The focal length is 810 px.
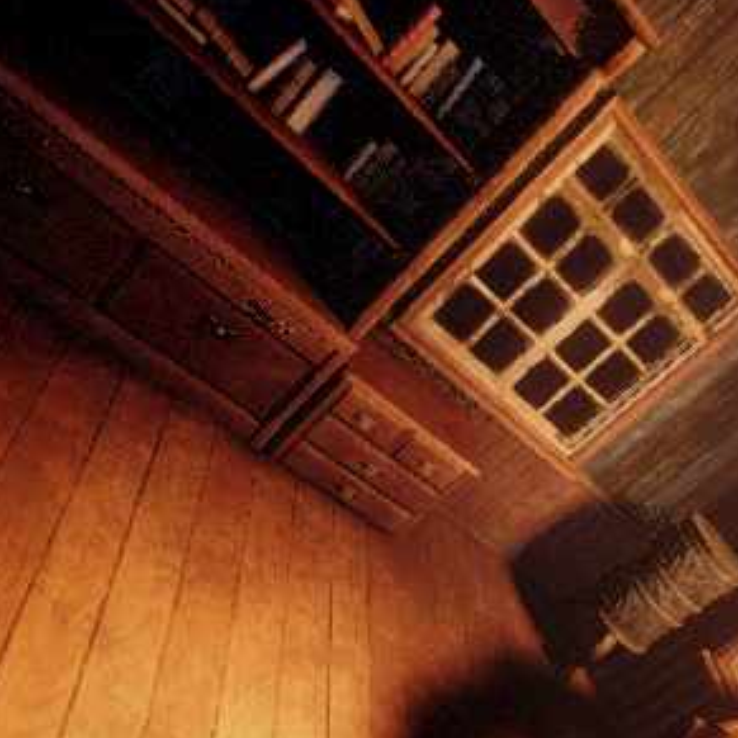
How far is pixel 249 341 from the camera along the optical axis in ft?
13.8

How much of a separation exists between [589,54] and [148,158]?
1.95 m

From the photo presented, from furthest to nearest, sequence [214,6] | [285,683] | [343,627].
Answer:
[214,6], [343,627], [285,683]

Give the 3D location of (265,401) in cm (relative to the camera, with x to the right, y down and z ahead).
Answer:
(-50, 21, 435)

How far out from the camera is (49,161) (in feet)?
12.6

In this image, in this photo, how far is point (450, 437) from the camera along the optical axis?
4.54m

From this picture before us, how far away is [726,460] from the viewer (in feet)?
17.3

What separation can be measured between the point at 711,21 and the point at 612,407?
2.12 m

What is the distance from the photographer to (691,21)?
13.5ft

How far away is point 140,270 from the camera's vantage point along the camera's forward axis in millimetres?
4047

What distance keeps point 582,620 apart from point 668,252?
439 centimetres

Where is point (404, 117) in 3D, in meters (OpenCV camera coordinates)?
(0.22, -1.17, 4.35)

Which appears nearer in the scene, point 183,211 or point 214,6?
point 183,211

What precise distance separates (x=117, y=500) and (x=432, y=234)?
1838 mm

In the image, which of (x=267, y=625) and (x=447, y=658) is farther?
(x=447, y=658)

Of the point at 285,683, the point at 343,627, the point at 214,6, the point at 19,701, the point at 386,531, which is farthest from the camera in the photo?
the point at 386,531

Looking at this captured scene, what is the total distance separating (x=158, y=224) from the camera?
3962 millimetres

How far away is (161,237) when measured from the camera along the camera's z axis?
3987 mm

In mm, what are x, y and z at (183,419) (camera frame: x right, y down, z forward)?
(-868, 289, 4211)

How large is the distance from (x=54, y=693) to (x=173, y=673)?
0.45 metres

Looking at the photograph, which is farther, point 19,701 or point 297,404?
point 297,404

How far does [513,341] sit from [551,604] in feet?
18.6

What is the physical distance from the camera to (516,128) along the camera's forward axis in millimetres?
4035
